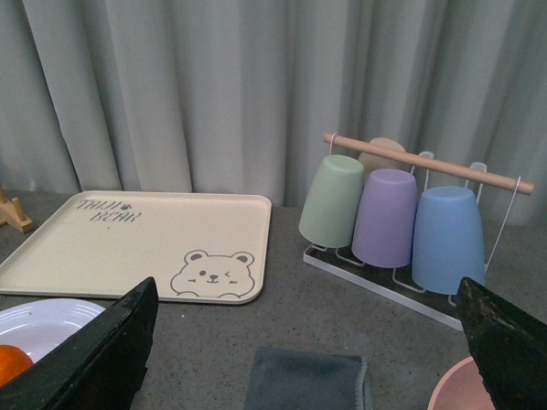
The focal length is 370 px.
fingertips to the grey cloth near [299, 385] along approach axis: 149mm
tool tip to the plate near [37, 326] along axis: 213mm
the grey cloth L/R of the fingertips: Right
finger alignment to the plate near [37, 326]: Left 278mm, down 260mm
